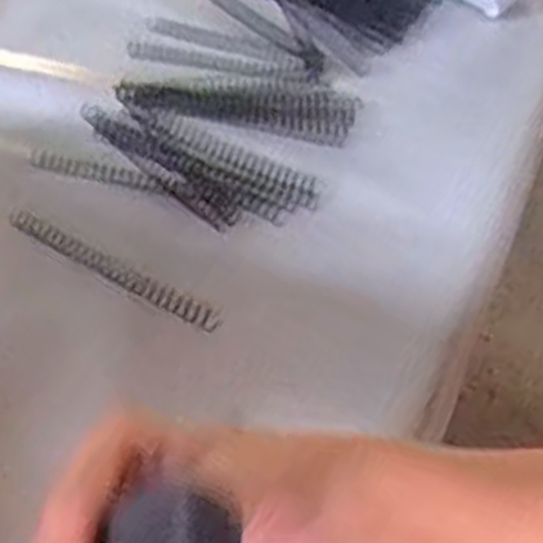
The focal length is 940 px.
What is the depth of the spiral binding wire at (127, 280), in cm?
55.7
